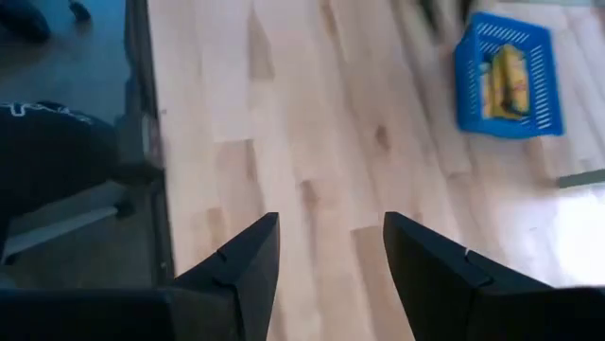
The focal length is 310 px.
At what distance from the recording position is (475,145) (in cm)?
40.4

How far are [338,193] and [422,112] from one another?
0.16 m

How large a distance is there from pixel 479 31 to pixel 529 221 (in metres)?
0.26

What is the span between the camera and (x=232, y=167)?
12.99 inches

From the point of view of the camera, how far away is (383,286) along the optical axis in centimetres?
33.1

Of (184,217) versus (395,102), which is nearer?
(184,217)

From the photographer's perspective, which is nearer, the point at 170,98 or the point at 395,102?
the point at 170,98

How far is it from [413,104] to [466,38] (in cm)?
11.4

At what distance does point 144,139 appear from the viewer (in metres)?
0.27

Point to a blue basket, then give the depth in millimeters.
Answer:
[507,77], 400 millimeters

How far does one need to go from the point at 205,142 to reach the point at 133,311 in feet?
1.03

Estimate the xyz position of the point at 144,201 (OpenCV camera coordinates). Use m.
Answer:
(-0.162, 0.031, 0.301)

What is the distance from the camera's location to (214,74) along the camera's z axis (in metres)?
0.35

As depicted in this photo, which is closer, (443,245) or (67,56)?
(443,245)

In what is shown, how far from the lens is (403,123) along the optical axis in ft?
1.28

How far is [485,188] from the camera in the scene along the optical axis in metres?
0.39

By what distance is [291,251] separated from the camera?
12.62 inches

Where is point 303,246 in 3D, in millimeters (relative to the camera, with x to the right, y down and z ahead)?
(-5, 81, 324)
